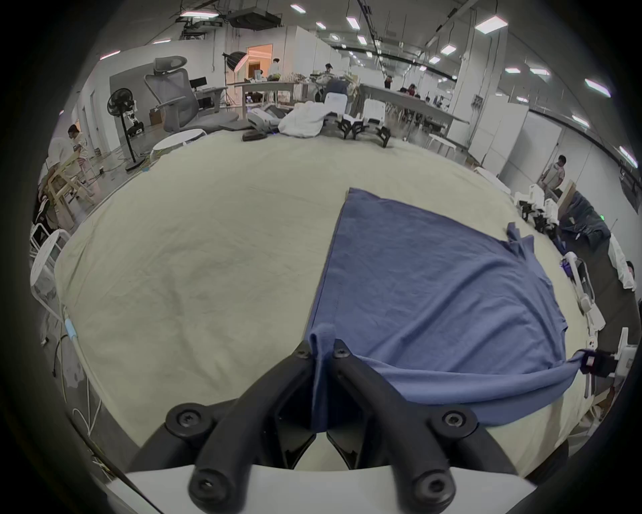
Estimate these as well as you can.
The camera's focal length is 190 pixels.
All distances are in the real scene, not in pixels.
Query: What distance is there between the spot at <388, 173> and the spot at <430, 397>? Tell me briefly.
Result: Looks like 480 millimetres.
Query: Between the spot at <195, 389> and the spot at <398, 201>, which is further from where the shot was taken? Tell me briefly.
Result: The spot at <398, 201> lies farther out.
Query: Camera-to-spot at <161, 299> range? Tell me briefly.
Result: Maybe 167 millimetres.
